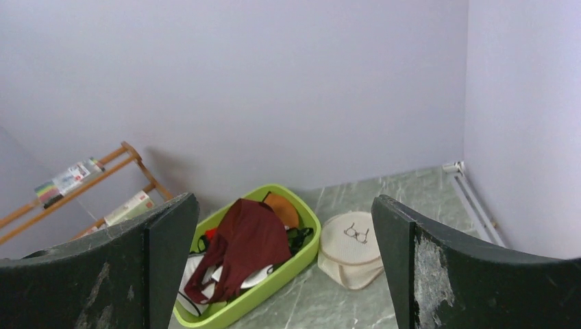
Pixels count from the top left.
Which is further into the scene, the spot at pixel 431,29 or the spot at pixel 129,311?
the spot at pixel 431,29
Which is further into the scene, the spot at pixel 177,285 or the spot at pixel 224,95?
the spot at pixel 224,95
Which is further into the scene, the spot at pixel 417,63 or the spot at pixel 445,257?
the spot at pixel 417,63
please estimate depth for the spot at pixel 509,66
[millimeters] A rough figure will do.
477 millimetres
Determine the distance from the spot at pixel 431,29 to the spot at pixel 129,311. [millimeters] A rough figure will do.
689 millimetres
